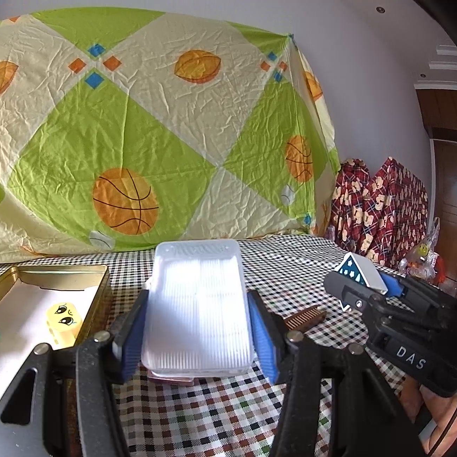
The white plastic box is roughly 5.1 cm across.
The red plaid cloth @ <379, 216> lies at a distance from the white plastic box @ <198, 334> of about 94.9 cm.
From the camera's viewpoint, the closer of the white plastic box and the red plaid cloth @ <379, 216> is the white plastic box.
